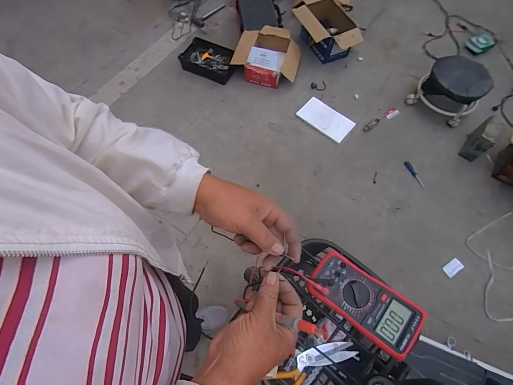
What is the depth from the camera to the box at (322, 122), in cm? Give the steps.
Edge pixels: (303, 105), (347, 134)
Physical size across the line of sight ≈ 30.9 cm
Size in the image = sqrt((347 - 303)^2 + (134 - 105)^2) = 53 px
Focal length ≈ 280 px
Depth = focal length * physical size / size in the image = 280 * 30.9 / 53 = 163.2 cm
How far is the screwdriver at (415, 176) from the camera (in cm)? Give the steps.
Edge pixels: (405, 161), (424, 188)
Physical size across the line of sight ≈ 17.8 cm
Size in the image = sqrt((424 - 405)^2 + (188 - 161)^2) = 33 px
Depth = focal length * physical size / size in the image = 280 * 17.8 / 33 = 151.0 cm
